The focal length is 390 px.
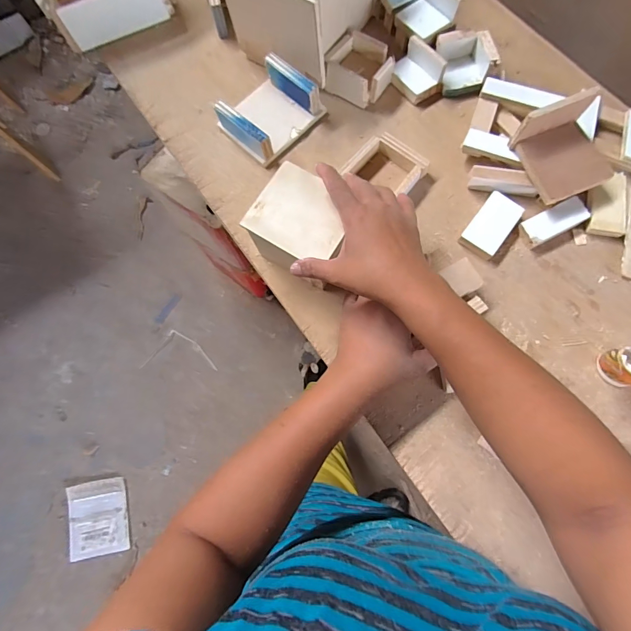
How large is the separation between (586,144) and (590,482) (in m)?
0.385

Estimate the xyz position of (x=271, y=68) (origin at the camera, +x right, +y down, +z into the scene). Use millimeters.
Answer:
(-58, -326, 499)

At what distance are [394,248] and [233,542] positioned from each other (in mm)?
285

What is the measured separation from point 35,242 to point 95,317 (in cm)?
38.0

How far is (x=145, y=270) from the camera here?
51.81 inches

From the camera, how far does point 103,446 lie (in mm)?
1213

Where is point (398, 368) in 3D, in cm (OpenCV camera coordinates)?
(8.1, 5.0, 38.2)

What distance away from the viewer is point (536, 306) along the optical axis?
1.479 ft

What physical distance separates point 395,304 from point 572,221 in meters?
0.295

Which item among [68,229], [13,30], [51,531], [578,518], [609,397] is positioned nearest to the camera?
[578,518]

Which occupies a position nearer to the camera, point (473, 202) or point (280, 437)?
point (280, 437)

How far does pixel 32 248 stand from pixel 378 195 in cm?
143.7

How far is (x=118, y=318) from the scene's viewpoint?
1.283 meters

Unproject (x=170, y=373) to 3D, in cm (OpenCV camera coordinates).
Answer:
(-44.7, 17.5, 123.9)

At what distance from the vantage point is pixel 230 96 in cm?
53.9

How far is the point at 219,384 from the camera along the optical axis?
49.00 inches

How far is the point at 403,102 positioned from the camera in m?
0.520

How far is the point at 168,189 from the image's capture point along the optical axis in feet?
2.664

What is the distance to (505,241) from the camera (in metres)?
0.461

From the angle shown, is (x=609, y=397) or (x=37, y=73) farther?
(x=37, y=73)

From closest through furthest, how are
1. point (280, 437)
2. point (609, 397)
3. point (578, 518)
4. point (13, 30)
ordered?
1. point (578, 518)
2. point (280, 437)
3. point (609, 397)
4. point (13, 30)

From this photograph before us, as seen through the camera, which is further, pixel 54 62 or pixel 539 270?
pixel 54 62

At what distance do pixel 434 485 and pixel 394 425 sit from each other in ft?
0.234
